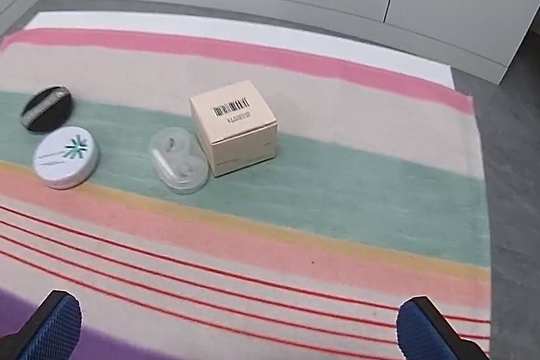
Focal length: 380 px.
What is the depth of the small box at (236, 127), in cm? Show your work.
Actual size ~ 6.3 cm
Opposite edges: (222, 87), (249, 165)
Size in the image = sqrt((249 - 222)**2 + (165 - 87)**2) = 83 px
Distance = focal length * actual size / size in the image = 380 * 6.3 / 83 = 28.8 cm
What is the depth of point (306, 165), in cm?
30.1
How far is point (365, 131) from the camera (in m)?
0.318
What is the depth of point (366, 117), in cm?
32.8
